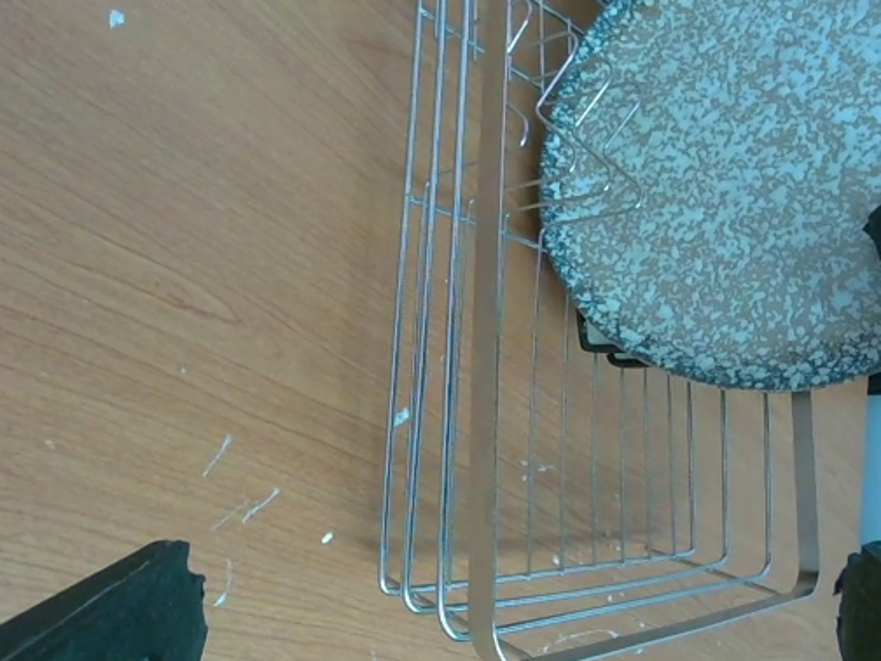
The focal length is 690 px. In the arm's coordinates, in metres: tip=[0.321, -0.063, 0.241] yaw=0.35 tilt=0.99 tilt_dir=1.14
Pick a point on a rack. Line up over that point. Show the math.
Rack: pixel (603, 459)
Going straight down, the gripper lands at: (66, 518)
Offset right in the image ≈ 0.326 m
Offset up in the image ≈ 0.028 m
Image right, in the arm's axes = (cos(yaw), sin(yaw)) = (cos(0.35), sin(0.35)) = (0.939, 0.343)
Image up, in the arm's axes = (-sin(yaw), cos(yaw)) = (-0.343, 0.939)
Move = offset right * image right + offset up * image up = 0.326 * (0.939, 0.343) + 0.028 * (-0.343, 0.939) = (0.297, 0.138) m
Target = tip + move = (0.321, -0.063) + (0.297, 0.138) = (0.618, 0.075) m
Length of the move = sqrt(0.297^2 + 0.138^2) = 0.327 m
Lined up before moving (within 0.02 m)? 0.327 >= 0.02, so no
